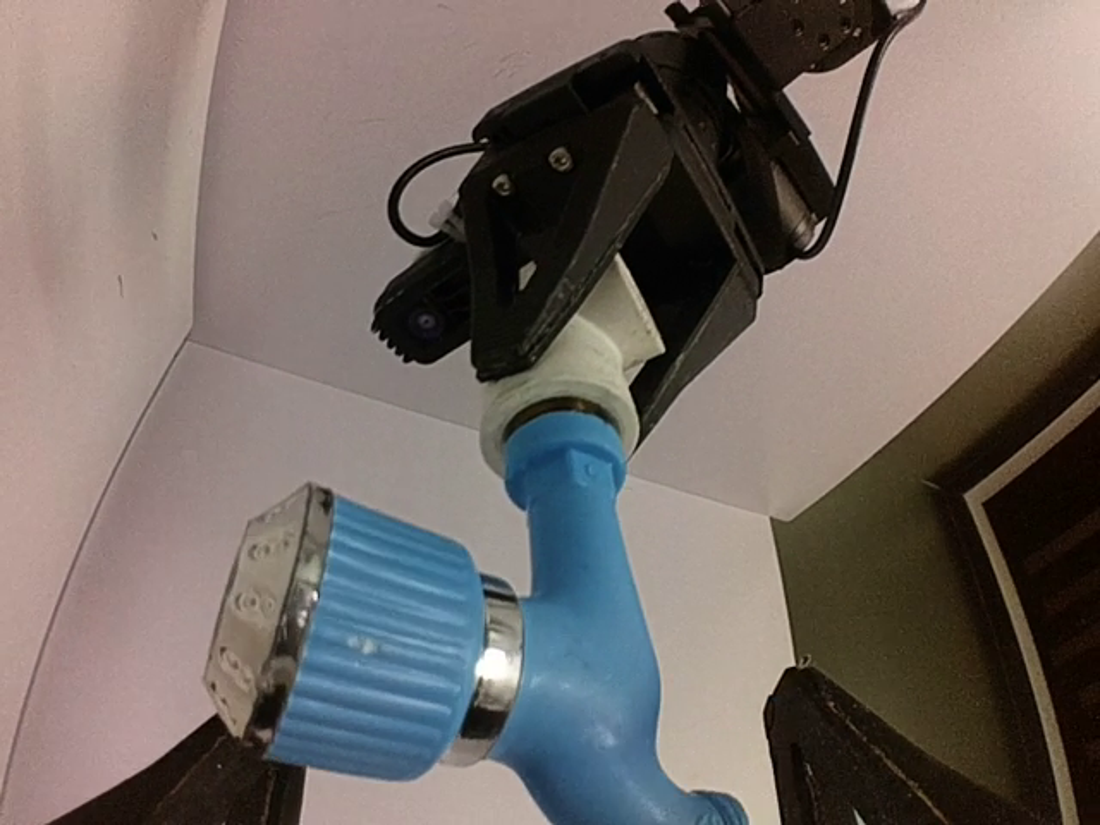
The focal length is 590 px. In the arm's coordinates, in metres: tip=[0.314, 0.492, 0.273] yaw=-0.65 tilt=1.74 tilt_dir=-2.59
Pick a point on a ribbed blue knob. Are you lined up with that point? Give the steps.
Ribbed blue knob: pixel (372, 647)
Where the gripper would land if it went straight down: left of the image
Error right in the image ≈ 0.027 m
Error up in the image ≈ 0.001 m
Image right, in the arm's axes = (cos(yaw), sin(yaw)) = (cos(-0.65), sin(-0.65)) = (0.796, -0.605)
Image up, in the arm's axes = (-sin(yaw), cos(yaw)) = (0.605, 0.796)
Move = error right × image right + error up × image up = 0.027 × (0.796, -0.605) + 0.001 × (0.605, 0.796) = (0.022, -0.016) m
New position = tip + move = (0.314, 0.492) + (0.022, -0.016) = (0.336, 0.476) m
Length of the move = √(0.022² + (-0.016)²) = 0.027 m
Lined up (within 0.02 m)? 0.027 ≥ 0.02, so no
